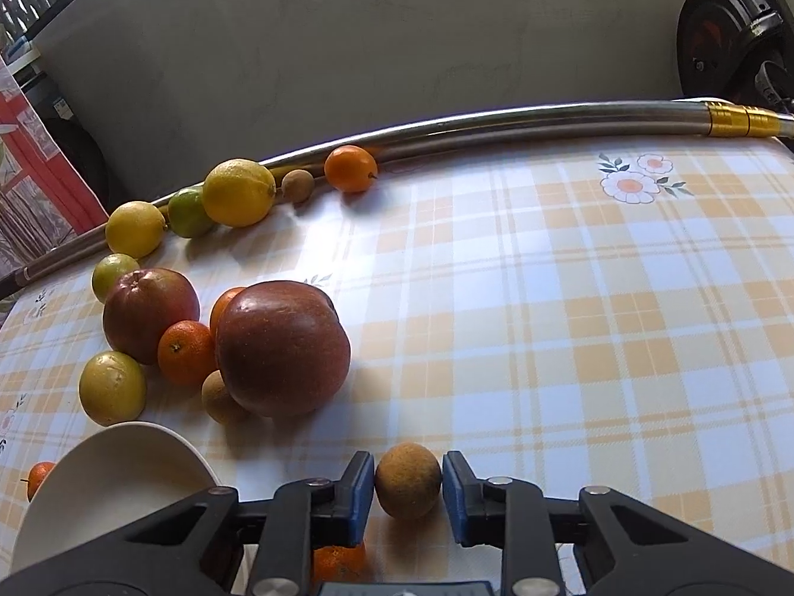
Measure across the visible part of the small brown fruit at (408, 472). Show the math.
Physical span ≈ 2.6 cm
Endpoints: (404, 520), (412, 442)
Apparent span = sqrt((412 - 404)^2 + (520 - 442)^2) = 78 px
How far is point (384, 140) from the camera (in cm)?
32.2
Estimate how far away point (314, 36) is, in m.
1.037
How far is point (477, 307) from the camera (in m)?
0.225
